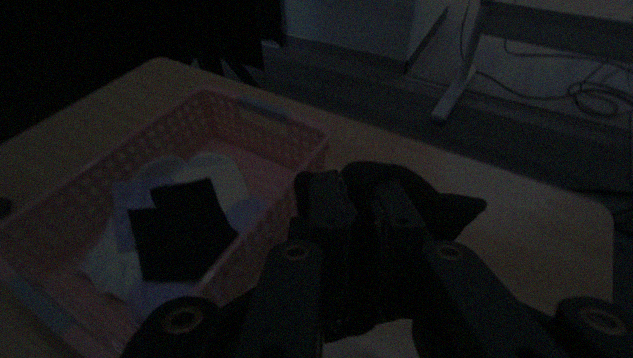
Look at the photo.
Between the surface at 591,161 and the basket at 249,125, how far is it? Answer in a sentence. My estimate is 1.47 m.
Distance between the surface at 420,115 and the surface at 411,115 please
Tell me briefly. Estimated: 0.04 m.
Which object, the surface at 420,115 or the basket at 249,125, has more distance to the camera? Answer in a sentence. The surface at 420,115 is deeper.
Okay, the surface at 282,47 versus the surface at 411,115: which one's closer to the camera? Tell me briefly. The surface at 411,115.
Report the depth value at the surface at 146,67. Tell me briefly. About 0.67 m from the camera.
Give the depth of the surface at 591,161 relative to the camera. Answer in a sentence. Its depth is about 1.32 m.
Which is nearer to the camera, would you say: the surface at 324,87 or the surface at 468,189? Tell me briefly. Looks like the surface at 468,189.
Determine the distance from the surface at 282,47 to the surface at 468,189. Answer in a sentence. I get 1.82 m.
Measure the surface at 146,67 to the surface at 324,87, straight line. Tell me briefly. 1.14 m or so.
